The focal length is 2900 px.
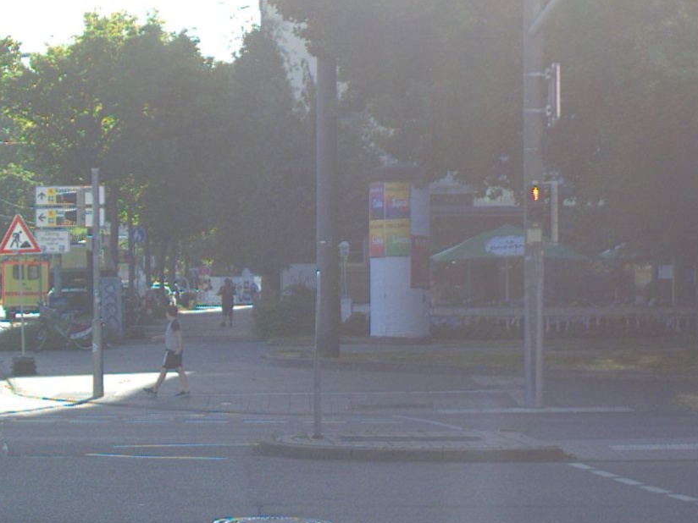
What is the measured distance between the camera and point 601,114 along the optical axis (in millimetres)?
50516

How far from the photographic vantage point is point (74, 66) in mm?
75895

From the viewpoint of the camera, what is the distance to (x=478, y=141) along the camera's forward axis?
1804 inches

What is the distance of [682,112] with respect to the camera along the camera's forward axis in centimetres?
4491

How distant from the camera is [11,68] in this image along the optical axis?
3063 inches

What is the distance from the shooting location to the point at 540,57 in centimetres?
4532

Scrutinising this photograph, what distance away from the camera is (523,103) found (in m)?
45.6
